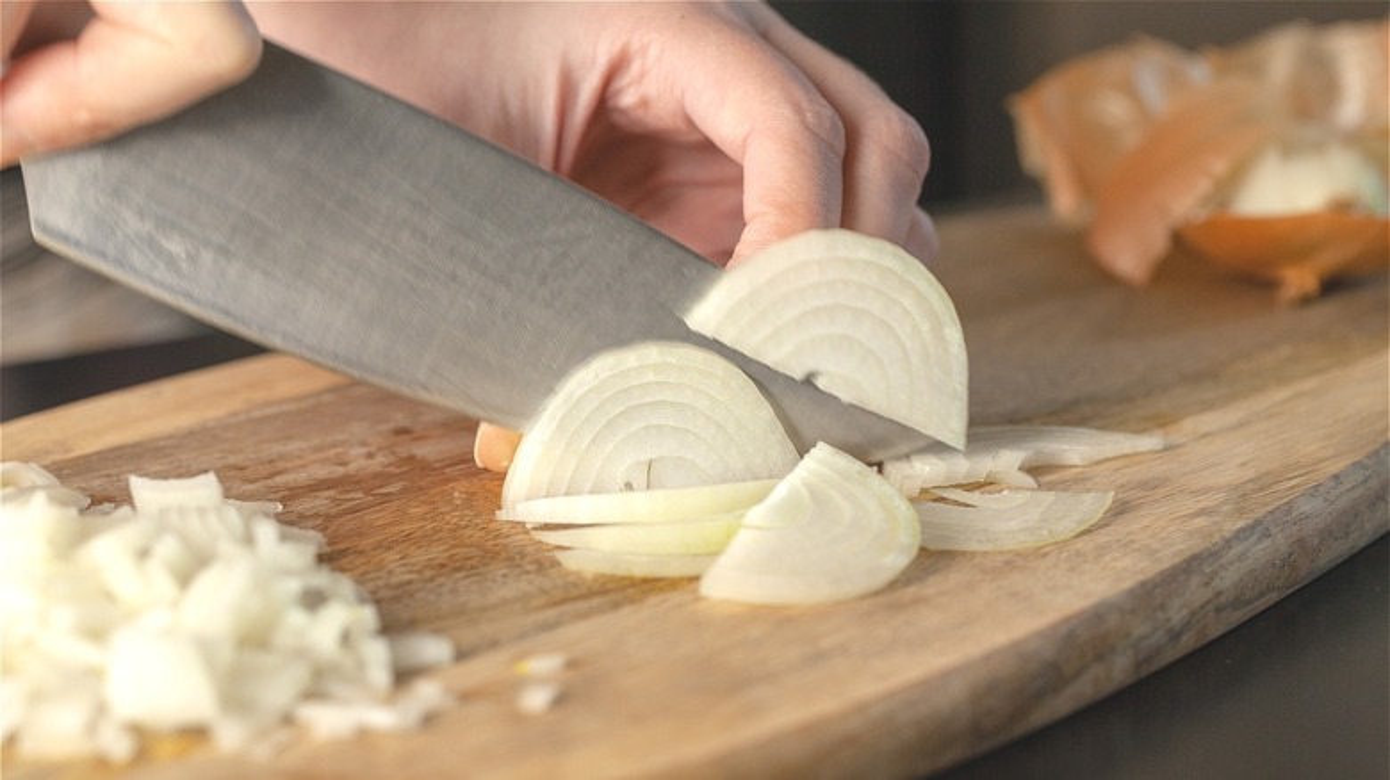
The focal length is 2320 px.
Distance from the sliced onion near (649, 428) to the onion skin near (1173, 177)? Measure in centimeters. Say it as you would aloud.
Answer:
Twenty-nine centimetres.
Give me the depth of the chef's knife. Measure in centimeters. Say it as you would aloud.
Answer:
Forty-seven centimetres.
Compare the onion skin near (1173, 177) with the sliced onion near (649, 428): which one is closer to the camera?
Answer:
The sliced onion.
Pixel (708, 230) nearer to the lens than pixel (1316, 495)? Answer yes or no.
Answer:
No.
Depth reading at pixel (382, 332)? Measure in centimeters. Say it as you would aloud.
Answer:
Forty-seven centimetres.
